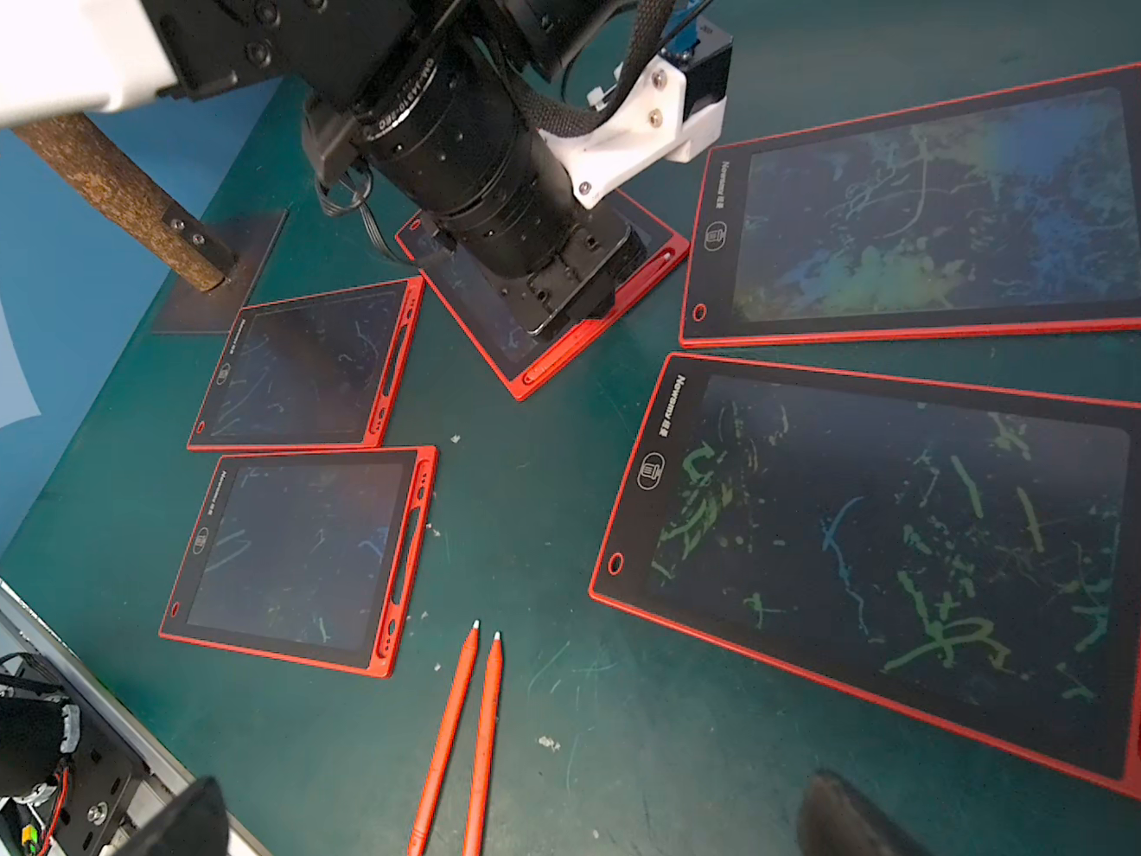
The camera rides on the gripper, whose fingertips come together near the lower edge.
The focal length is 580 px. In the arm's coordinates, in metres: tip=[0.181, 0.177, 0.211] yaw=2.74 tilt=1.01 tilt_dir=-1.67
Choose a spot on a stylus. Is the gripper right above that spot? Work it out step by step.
Stylus: at (473, 642)
Where the gripper would land: (700, 811)
Error right in the image ≈ -0.114 m
Error up in the image ≈ 0.080 m
Image right, in the arm's axes = (cos(yaw), sin(yaw)) = (cos(2.74), sin(2.74)) = (-0.920, 0.391)
Image up, in the arm's axes = (-sin(yaw), cos(yaw)) = (-0.391, -0.920)
Move = error right · image right + error up · image up = -0.114 · (-0.920, 0.391) + 0.080 · (-0.391, -0.920) = (0.074, -0.118) m
New position = tip + move = (0.181, 0.177) + (0.074, -0.118) = (0.255, 0.059) m
Distance to move = √(0.074² + (-0.118)²) = 0.139 m
Lined up (within 0.02 m)? 0.139 ≥ 0.02, so no
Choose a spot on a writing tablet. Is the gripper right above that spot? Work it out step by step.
Writing tablet: at (951, 549)
Where the gripper would land: (700, 811)
Error right in the image ≈ 0.120 m
Error up in the image ≈ 0.096 m
Image right, in the arm's axes = (cos(yaw), sin(yaw)) = (cos(2.74), sin(2.74)) = (-0.920, 0.391)
Image up, in the arm's axes = (-sin(yaw), cos(yaw)) = (-0.391, -0.920)
Move = error right · image right + error up · image up = 0.120 · (-0.920, 0.391) + 0.096 · (-0.391, -0.920) = (-0.148, -0.041) m
New position = tip + move = (0.181, 0.177) + (-0.148, -0.041) = (0.033, 0.136) m
Distance to move = √((-0.148)² + (-0.041)²) = 0.154 m
Lined up (within 0.02 m)? 0.154 ≥ 0.02, so no
